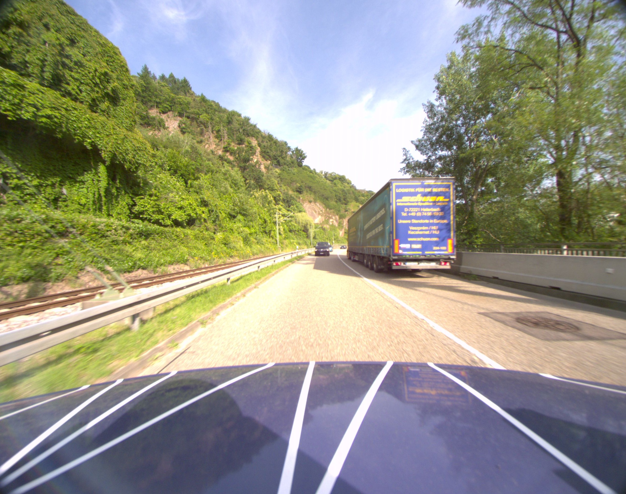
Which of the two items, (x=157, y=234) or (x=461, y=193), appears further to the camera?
(x=157, y=234)

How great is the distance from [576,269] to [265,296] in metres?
8.39

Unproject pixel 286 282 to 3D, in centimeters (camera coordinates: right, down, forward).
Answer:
(-117, 159, 1023)

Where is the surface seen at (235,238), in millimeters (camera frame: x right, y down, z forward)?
(-9101, -983, 27011)

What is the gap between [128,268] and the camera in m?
11.5

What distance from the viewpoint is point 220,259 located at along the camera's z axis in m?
20.5

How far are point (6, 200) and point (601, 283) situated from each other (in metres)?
22.7

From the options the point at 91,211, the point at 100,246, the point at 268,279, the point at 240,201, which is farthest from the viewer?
the point at 240,201

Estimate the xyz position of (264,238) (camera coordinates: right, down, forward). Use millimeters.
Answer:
(-8038, -1374, 38032)

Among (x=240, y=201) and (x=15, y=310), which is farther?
(x=240, y=201)

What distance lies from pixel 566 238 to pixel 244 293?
11.1 m

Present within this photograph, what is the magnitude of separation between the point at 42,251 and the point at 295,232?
69.3 m

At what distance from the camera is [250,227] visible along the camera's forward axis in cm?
3602

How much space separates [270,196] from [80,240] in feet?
156

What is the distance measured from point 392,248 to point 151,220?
63.3ft

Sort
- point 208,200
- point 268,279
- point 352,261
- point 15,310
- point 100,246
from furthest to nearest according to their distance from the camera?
point 208,200
point 352,261
point 100,246
point 268,279
point 15,310

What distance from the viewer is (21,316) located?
5193 millimetres

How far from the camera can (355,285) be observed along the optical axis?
916 cm

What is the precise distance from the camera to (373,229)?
39.9ft

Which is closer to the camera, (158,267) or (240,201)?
(158,267)

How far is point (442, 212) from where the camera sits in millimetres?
8122

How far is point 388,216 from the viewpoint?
937 centimetres

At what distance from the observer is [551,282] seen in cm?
626
